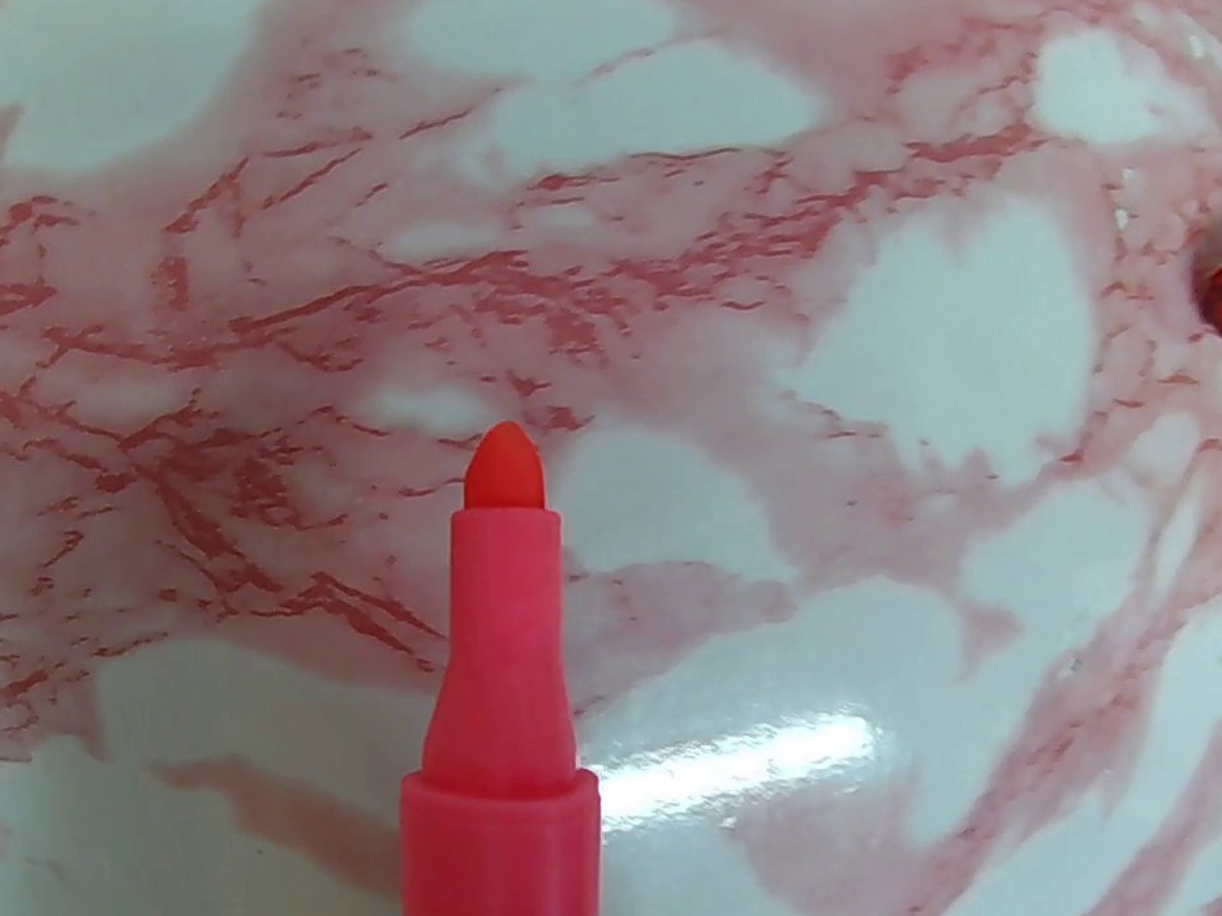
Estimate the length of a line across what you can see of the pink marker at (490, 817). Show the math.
True size ≈ 1.4 cm
Endpoints: (401, 817), (598, 817)
Apparent size = 598 - 401 = 197 px
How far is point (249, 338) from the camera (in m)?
0.089
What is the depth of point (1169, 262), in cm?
11.6
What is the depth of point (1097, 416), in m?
0.115
